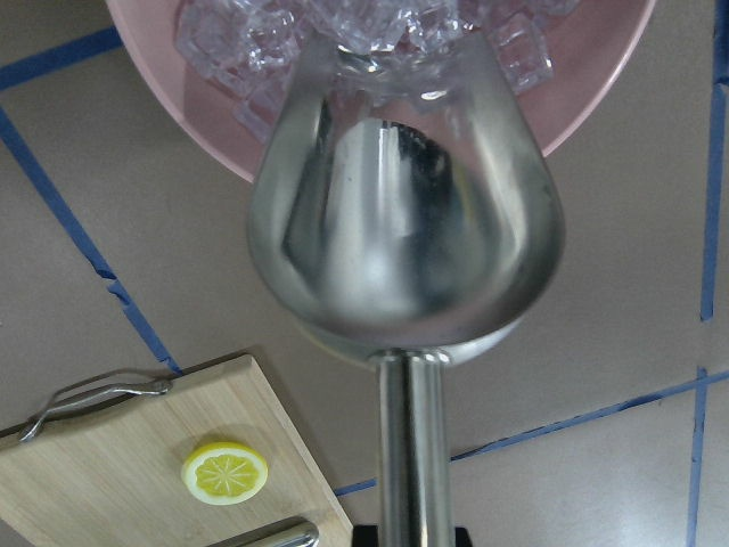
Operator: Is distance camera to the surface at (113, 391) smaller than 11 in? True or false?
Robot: False
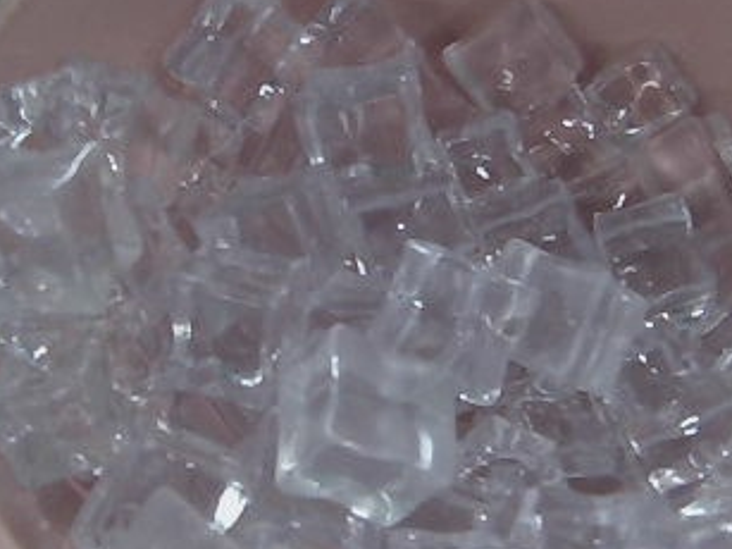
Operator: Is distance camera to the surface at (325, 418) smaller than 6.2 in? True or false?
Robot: False
